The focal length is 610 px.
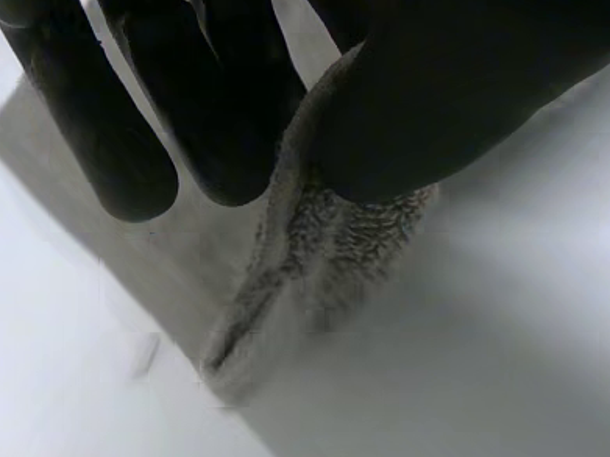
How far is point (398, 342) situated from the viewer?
0.595ft

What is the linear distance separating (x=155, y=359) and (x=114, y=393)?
0.071 feet

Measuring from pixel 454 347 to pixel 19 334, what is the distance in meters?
0.204

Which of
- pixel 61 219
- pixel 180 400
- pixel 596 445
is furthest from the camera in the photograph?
pixel 61 219

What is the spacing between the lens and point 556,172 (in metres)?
0.178

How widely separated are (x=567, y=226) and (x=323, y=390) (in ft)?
0.280

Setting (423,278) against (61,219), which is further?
(61,219)

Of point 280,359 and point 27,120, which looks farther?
point 27,120

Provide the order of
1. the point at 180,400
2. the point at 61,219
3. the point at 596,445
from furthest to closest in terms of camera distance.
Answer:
the point at 61,219 > the point at 180,400 > the point at 596,445

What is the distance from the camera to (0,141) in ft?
1.264

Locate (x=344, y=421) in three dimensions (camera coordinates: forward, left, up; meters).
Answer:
(0.181, -0.011, -0.057)

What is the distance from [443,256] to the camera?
185 mm

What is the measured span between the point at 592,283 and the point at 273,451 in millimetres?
105

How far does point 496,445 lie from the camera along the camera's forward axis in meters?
0.157

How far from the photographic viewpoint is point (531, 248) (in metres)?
0.173

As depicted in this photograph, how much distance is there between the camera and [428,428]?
0.168 meters

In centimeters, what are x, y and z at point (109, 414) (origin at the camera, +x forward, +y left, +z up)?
(23.2, 7.4, -7.0)

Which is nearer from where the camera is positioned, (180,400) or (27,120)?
(180,400)

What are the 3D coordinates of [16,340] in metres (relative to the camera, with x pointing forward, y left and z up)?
(0.280, 0.132, -0.051)

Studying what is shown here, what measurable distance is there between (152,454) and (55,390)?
0.064 metres

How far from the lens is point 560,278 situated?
0.543 ft

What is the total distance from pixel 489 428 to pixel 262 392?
0.073 metres

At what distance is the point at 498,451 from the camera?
0.513ft
